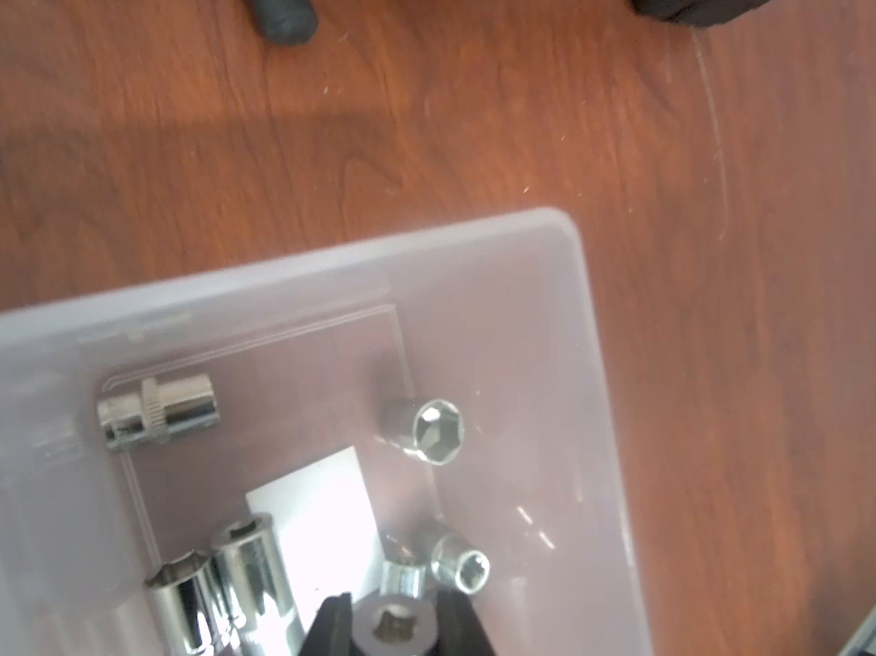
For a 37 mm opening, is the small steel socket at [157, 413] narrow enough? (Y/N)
Y.
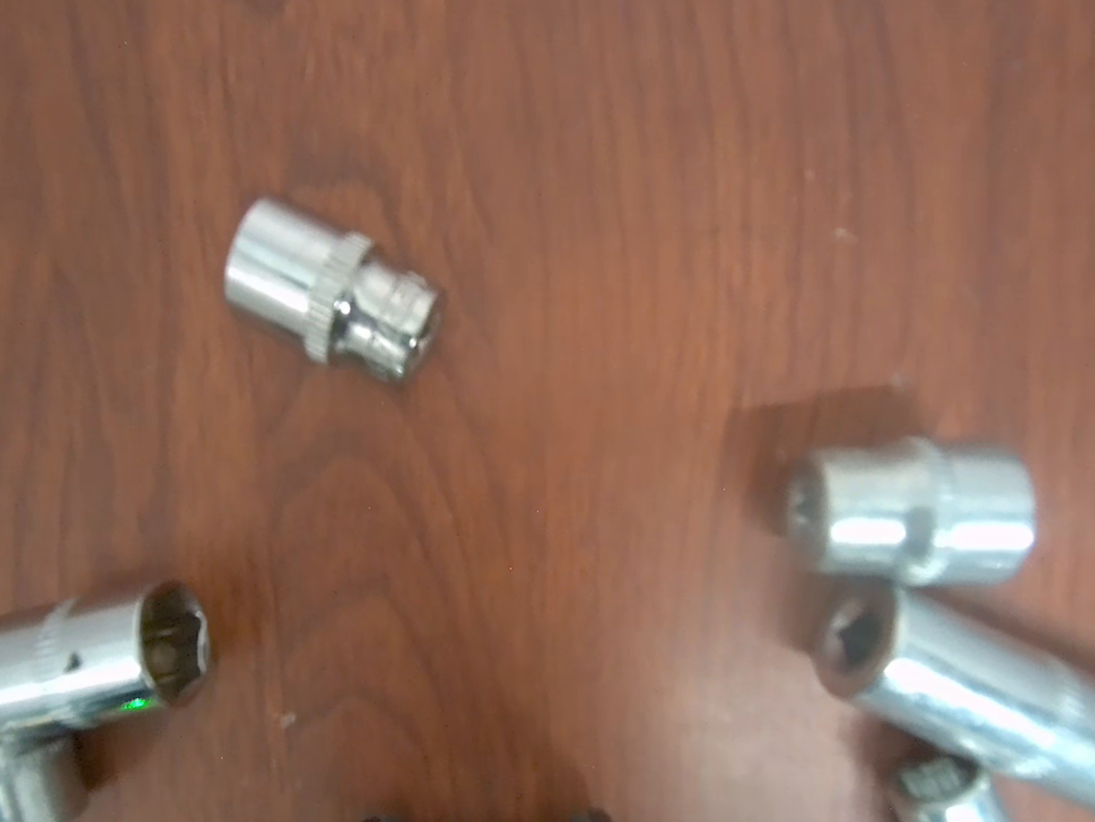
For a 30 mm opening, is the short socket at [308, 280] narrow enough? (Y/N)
Y.
